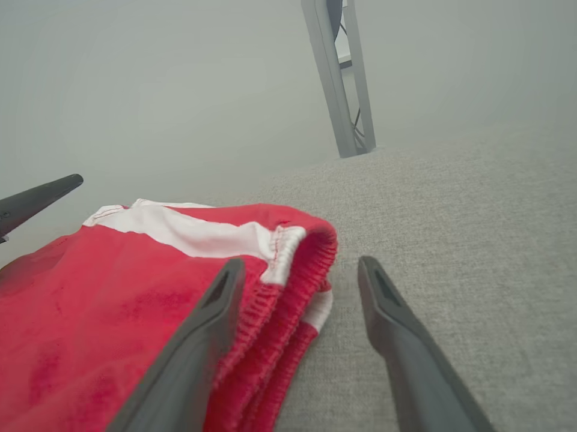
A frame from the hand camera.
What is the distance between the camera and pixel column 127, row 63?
551mm
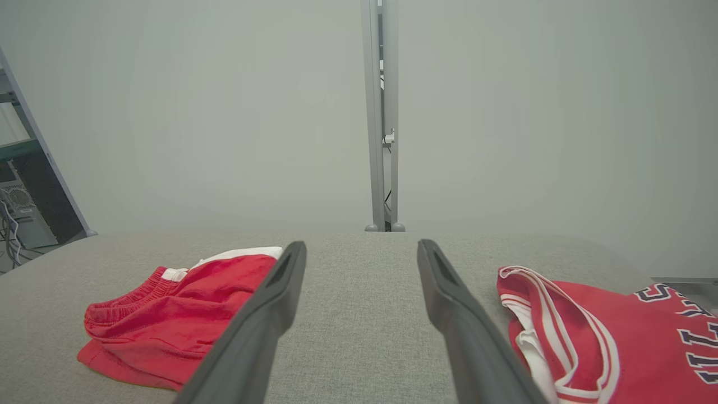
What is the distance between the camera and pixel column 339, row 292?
346mm
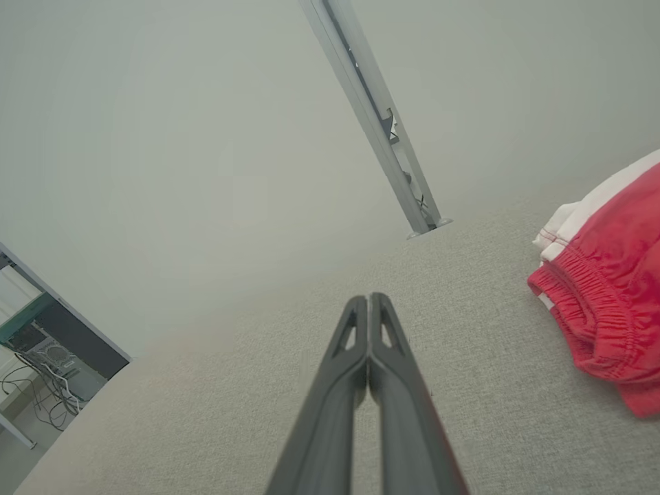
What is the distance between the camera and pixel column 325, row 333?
379mm
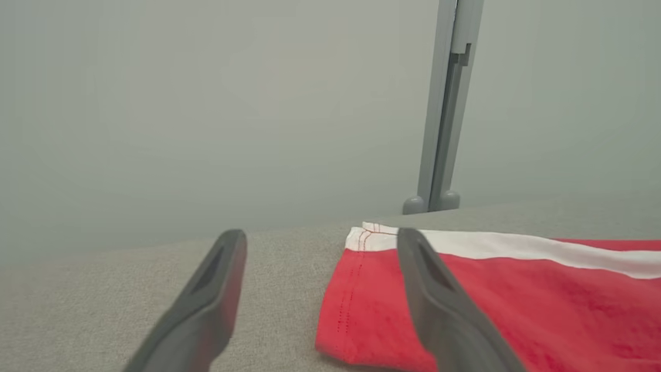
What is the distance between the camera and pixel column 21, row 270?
326mm
